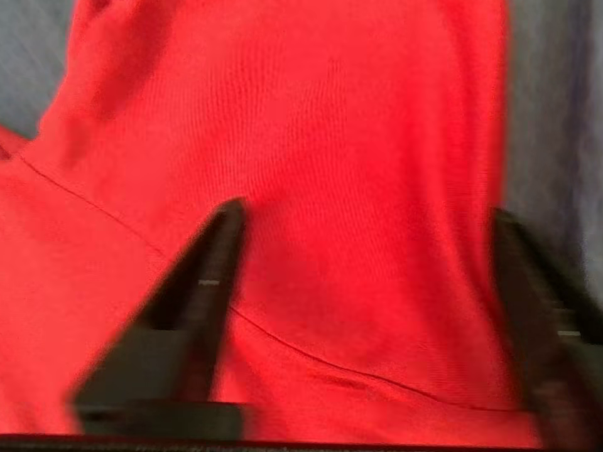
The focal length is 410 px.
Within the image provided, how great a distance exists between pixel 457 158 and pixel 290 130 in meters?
0.05

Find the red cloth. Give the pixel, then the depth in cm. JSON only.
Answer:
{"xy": [293, 251], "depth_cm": 11.6}

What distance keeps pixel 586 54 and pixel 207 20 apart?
11.2 cm

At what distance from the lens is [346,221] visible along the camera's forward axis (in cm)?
11.1

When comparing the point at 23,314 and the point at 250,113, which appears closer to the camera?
the point at 250,113

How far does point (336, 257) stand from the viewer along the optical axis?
112 millimetres

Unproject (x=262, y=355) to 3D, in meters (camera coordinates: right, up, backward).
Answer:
(-0.011, -0.037, -0.117)

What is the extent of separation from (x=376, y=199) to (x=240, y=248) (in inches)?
1.53

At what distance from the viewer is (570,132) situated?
0.10m

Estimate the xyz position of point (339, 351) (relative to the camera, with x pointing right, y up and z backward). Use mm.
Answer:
(10, -34, -109)

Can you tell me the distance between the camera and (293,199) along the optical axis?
115mm

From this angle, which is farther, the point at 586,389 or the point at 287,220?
the point at 287,220

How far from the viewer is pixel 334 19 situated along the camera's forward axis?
117mm

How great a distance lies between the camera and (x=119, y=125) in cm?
14.2

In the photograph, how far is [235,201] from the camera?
4.43 inches

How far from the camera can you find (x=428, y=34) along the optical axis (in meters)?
0.11

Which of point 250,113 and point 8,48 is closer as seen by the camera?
point 250,113

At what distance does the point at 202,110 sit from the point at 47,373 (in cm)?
12.1
